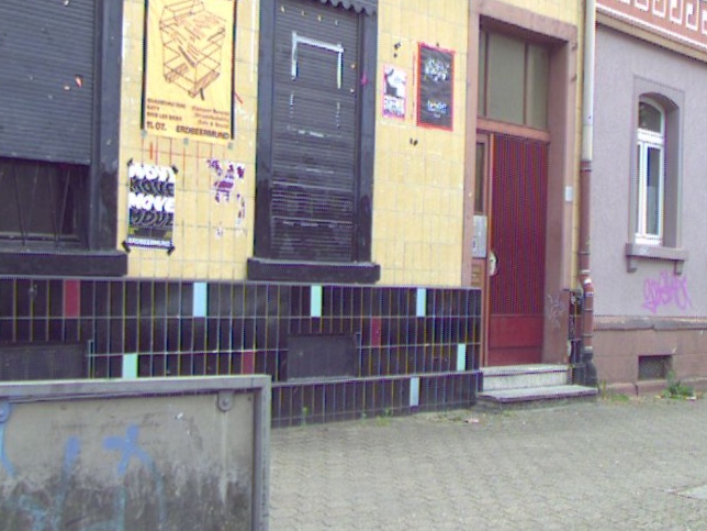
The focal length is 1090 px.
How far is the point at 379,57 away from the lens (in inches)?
379

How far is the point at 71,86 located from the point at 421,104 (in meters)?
3.71

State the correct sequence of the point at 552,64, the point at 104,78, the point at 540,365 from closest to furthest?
1. the point at 104,78
2. the point at 540,365
3. the point at 552,64

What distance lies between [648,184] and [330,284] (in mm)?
5989

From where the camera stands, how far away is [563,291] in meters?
12.0

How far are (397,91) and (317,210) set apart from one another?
4.60ft

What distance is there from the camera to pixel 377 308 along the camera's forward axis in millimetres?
9511

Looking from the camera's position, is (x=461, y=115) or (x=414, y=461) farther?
(x=461, y=115)

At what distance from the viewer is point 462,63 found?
34.7 ft

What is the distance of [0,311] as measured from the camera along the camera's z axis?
6.84m

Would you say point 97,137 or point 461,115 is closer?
point 97,137

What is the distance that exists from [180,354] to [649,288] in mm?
7137

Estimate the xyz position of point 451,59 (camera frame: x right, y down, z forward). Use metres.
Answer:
(0.90, -1.85, 10.39)

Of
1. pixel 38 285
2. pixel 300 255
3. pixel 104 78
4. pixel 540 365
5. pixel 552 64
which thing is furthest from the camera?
pixel 552 64

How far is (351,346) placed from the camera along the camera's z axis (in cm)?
940

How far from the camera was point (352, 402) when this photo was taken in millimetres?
9248

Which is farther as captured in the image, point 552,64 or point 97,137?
point 552,64

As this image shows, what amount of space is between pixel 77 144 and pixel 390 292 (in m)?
3.29

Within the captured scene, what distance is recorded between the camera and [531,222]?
38.8 feet

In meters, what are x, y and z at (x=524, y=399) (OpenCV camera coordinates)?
(1.63, 1.24, 10.61)

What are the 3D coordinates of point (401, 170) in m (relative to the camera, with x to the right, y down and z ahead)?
(0.42, -0.81, 9.93)

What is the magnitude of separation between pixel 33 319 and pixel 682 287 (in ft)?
30.2

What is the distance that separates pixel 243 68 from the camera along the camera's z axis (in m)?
8.51
